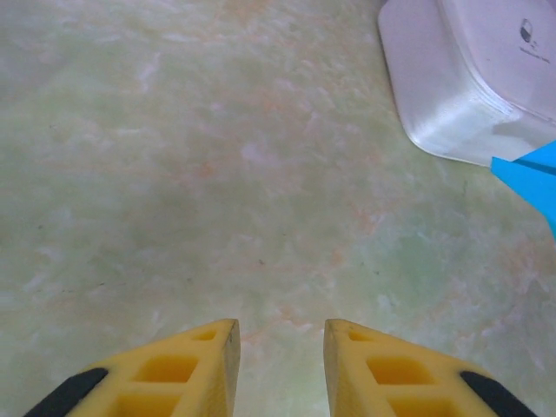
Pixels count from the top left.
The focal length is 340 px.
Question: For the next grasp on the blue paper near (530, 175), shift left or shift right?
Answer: right

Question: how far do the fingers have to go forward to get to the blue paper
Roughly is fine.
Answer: around 19 centimetres

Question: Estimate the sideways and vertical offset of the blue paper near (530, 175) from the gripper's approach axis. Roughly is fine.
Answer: right by 20 centimetres, then down by 4 centimetres

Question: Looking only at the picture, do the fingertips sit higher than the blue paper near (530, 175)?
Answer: no

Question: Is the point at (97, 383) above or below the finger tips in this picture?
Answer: below

